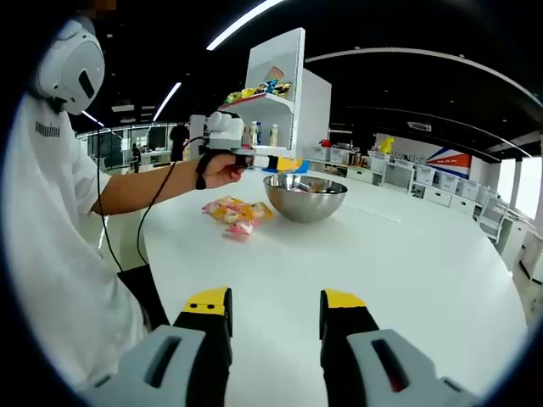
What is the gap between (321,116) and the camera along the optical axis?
3283mm

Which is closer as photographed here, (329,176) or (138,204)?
(138,204)

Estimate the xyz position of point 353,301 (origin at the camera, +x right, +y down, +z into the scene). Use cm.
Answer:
(4.0, 5.4, 8.2)

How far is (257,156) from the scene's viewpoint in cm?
32.2

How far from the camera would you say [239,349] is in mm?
123

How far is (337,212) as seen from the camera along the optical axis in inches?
20.13

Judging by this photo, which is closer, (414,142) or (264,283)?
(264,283)

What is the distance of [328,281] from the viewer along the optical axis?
230 millimetres

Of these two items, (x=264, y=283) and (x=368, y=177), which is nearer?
(x=264, y=283)

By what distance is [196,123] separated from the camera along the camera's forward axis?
5.766 m

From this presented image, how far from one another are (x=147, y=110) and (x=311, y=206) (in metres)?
7.363

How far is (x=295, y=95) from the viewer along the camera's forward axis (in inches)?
47.46

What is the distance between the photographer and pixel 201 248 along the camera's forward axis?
0.923 feet

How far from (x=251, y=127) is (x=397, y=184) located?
1955mm

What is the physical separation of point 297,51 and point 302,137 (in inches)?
78.88

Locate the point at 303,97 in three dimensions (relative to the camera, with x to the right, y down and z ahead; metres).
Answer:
(0.420, -1.906, 2.793)

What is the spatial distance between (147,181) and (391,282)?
470 millimetres
